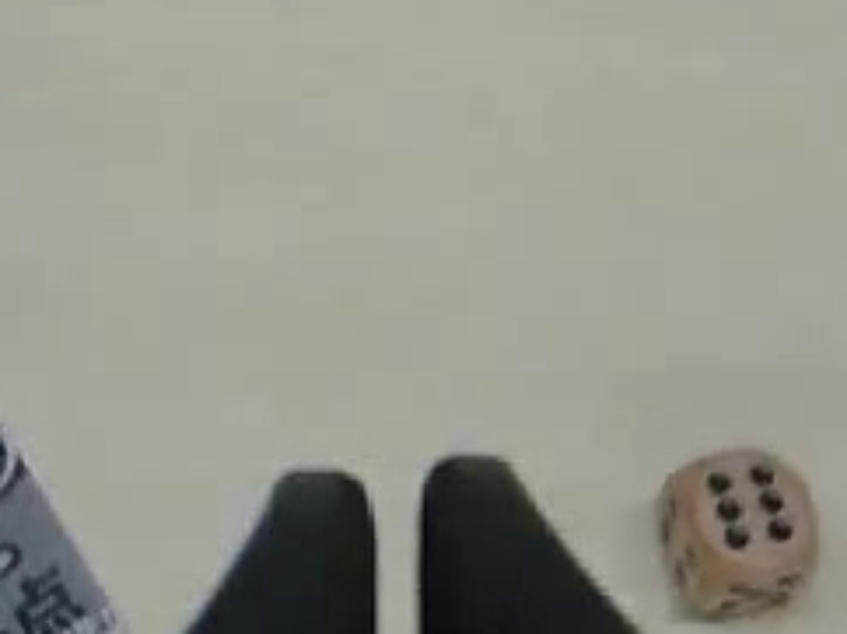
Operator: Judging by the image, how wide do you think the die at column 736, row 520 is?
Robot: 0.034 m
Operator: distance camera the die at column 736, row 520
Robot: 0.391 m
